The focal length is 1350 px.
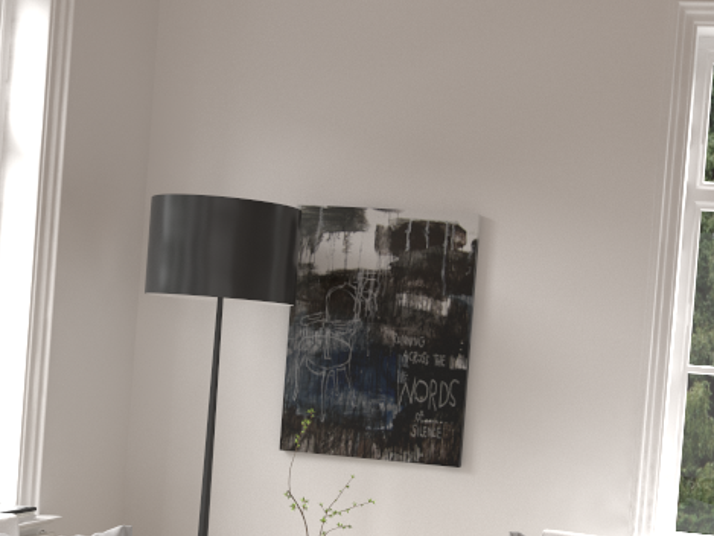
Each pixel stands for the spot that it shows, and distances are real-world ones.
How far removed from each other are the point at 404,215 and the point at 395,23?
71 centimetres

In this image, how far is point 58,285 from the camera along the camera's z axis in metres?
4.64

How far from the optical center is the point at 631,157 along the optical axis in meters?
4.72

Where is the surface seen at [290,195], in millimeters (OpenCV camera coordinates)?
(-245, -265, 5077)

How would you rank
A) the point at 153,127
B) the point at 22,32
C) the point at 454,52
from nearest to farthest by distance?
the point at 22,32
the point at 454,52
the point at 153,127

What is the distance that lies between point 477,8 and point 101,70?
1348mm

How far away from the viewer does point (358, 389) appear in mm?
4902

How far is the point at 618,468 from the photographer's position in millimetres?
4644

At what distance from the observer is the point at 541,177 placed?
4808 millimetres

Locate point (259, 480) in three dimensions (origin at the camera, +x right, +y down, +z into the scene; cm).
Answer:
(-36, 79, 502)

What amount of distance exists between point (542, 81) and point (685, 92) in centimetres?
50

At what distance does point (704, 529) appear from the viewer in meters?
4.74

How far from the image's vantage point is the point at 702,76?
4845 millimetres

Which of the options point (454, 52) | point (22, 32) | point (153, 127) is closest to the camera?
point (22, 32)

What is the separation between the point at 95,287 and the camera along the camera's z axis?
489cm

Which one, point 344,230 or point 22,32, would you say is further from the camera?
point 344,230

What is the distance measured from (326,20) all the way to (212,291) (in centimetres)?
128

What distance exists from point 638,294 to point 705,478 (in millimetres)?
723

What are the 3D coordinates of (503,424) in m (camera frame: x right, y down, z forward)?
(0.52, 0.56, 4.78)

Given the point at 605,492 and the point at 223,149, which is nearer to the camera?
the point at 605,492

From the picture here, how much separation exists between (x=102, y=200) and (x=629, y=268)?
1883 millimetres

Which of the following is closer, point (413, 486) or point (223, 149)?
point (413, 486)

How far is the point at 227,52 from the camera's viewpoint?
204 inches
